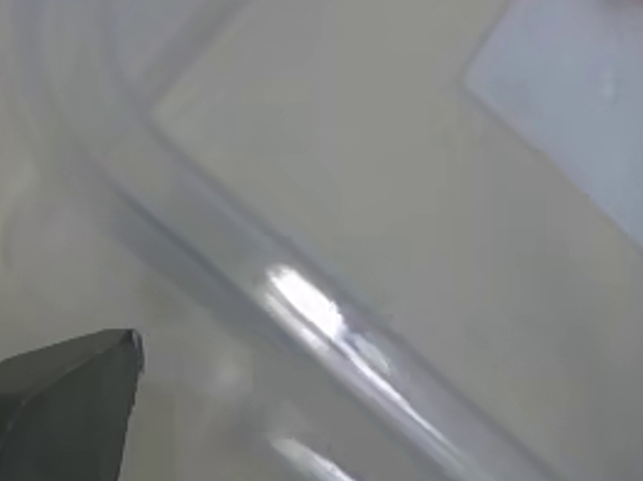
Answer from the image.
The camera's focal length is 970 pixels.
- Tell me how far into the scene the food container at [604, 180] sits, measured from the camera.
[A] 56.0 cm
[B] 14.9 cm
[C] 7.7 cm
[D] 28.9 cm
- B
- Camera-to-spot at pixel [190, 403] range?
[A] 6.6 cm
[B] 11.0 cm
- B
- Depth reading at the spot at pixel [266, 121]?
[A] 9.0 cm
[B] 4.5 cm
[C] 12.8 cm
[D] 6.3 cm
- C
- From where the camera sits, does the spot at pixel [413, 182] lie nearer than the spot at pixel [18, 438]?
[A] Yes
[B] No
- B
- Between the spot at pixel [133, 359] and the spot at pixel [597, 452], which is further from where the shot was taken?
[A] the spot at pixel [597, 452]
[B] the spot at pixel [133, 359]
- A
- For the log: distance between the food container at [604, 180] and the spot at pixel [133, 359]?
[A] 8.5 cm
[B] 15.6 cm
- A
